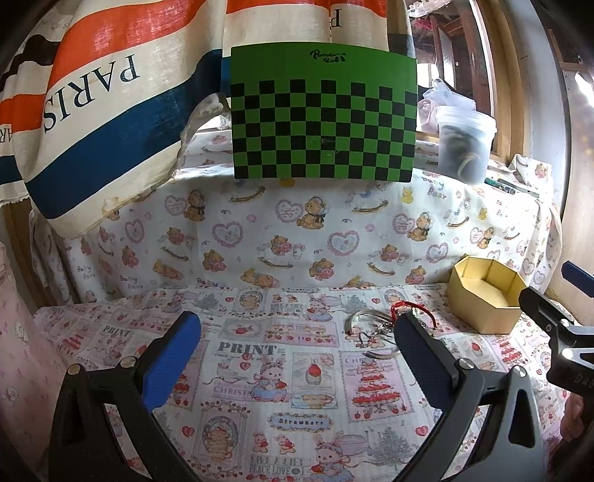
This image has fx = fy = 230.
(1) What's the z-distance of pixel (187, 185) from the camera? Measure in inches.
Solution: about 9 in
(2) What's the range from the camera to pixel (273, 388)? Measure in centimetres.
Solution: about 16 cm
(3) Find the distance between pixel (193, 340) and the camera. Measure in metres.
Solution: about 0.09 m
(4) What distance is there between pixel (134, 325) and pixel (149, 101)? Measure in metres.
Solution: about 0.26 m
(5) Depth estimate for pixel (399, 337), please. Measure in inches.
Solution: about 4 in
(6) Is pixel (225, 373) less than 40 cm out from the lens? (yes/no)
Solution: yes
